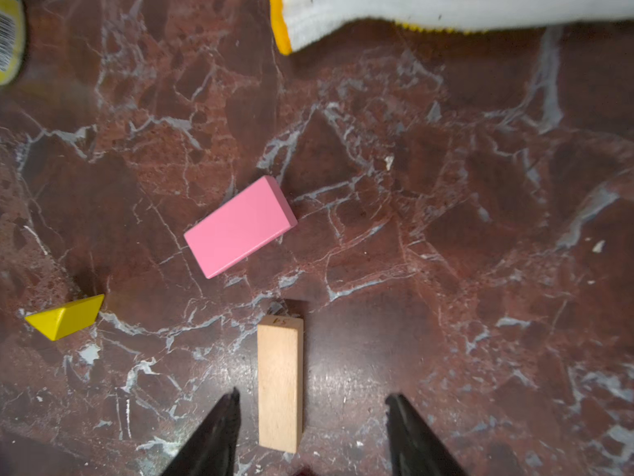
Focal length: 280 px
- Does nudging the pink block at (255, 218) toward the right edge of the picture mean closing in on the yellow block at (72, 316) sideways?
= no
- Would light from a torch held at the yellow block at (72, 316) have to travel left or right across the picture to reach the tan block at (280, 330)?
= right
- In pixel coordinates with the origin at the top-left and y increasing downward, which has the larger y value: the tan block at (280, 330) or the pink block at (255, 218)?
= the tan block
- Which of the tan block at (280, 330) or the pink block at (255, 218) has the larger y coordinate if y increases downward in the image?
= the tan block
